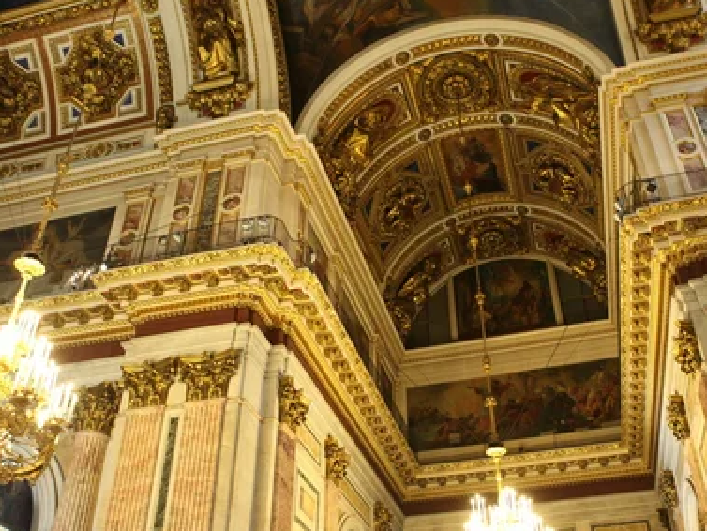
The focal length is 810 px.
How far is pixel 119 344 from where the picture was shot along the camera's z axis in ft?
32.4

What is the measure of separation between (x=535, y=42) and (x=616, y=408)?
6687 millimetres

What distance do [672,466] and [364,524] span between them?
468 centimetres

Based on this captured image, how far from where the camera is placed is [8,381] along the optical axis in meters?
6.31

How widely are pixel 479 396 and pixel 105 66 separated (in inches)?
346

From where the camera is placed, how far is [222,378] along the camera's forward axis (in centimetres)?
860

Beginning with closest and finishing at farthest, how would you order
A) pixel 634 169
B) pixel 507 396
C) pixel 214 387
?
pixel 214 387
pixel 634 169
pixel 507 396

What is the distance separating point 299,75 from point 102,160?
10.6 ft

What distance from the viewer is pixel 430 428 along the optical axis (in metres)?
15.3

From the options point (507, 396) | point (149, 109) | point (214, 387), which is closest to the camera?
point (214, 387)

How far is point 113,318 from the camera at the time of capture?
9967 millimetres

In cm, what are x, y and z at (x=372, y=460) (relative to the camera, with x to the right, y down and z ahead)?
(30, 315, 1290)

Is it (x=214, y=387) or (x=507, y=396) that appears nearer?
(x=214, y=387)

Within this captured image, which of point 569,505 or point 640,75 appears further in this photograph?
point 569,505

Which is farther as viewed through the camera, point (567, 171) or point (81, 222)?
point (567, 171)

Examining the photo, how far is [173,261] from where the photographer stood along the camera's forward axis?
9.24 metres

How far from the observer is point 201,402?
27.8 ft

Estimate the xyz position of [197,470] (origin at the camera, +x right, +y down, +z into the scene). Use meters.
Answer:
(-1.55, 2.03, 8.01)

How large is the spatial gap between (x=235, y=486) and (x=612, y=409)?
28.7 feet

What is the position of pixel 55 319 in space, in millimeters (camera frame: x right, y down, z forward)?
(-3710, 681, 10149)

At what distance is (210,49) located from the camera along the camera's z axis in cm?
1192

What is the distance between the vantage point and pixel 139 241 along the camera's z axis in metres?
10.8

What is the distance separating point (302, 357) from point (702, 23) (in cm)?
696
